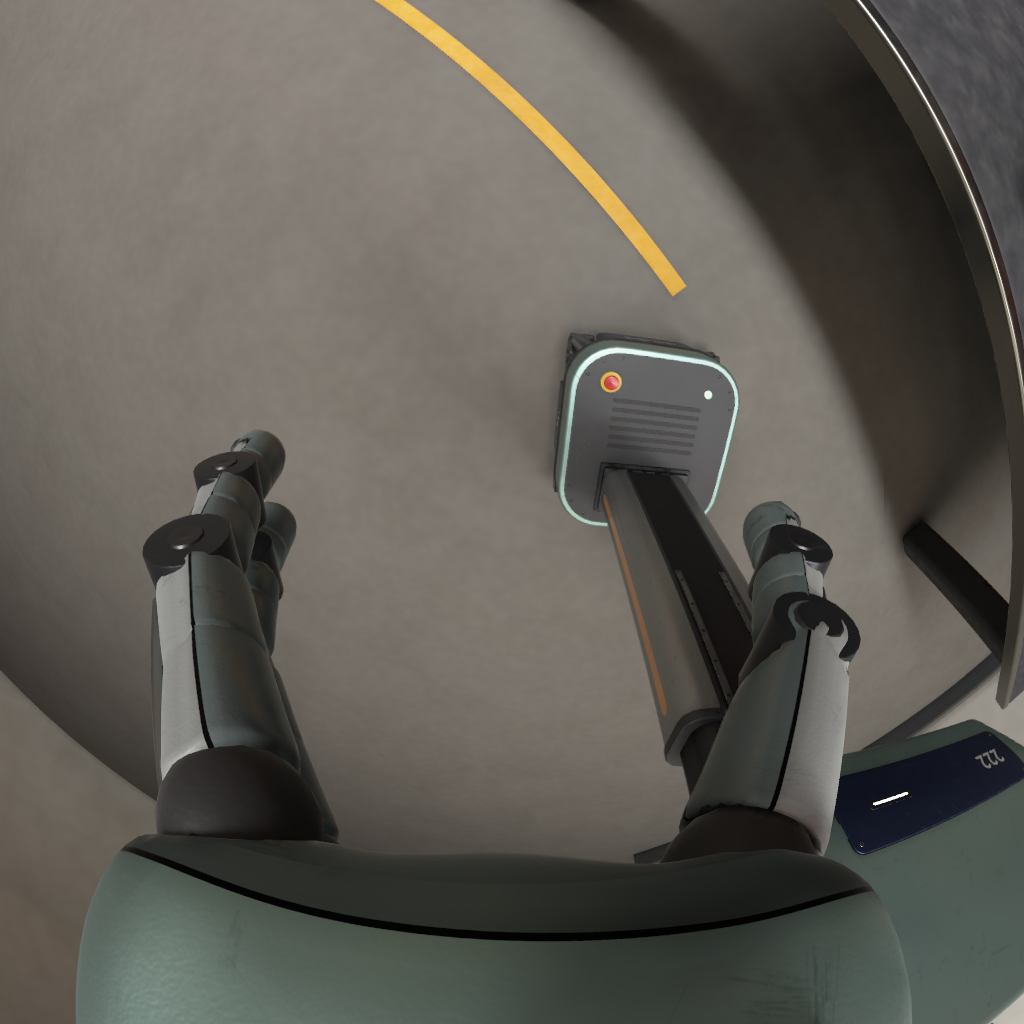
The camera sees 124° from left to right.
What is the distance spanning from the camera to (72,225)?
0.94 meters

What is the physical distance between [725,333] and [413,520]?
110.1cm

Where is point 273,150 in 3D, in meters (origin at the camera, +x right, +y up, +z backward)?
(-0.661, 1.001, -0.926)

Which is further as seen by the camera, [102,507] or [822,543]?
[102,507]

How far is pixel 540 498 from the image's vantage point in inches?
56.81

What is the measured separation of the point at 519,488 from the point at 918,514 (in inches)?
64.08

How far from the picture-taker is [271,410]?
51.74 inches

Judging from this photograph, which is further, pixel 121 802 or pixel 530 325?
pixel 121 802

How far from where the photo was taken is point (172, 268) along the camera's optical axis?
107.4cm

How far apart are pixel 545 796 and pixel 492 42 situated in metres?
3.26

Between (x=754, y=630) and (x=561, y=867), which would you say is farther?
(x=754, y=630)

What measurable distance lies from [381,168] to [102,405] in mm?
1339

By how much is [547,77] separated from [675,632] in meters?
1.30

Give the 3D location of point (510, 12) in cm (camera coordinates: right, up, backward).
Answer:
(-0.4, 130.0, -74.0)

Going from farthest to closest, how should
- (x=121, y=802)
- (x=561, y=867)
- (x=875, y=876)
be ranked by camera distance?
(x=121, y=802) > (x=875, y=876) > (x=561, y=867)

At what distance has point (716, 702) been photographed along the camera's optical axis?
508 millimetres

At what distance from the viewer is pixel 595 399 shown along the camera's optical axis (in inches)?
40.74

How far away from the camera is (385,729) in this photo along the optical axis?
6.811ft

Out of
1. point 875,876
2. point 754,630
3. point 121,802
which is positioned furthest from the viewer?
point 121,802

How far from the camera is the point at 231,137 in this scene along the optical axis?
2.916ft

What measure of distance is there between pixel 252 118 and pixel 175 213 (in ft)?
1.23

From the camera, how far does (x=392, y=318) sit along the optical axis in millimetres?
1184

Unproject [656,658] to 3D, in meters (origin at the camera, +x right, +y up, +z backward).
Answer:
(0.204, -0.206, -0.626)
